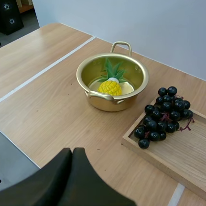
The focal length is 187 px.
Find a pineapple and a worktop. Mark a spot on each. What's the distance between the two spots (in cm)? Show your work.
Pineapple: pixel (110, 87), depth ~ 41.5 cm
Worktop: pixel (35, 84), depth ~ 51.1 cm
Offset across the image ~ 19.7 cm
Depth offset = 51.1 - 41.5 = 9.6 cm
Straight-line distance = sqrt(offset across the image**2 + depth offset**2) = sqrt(19.7**2 + 9.6**2) = 21.9 cm
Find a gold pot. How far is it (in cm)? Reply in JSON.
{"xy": [128, 100], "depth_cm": 41.0}
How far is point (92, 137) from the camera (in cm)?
39.9
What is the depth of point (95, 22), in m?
0.632
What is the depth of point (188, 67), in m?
0.517
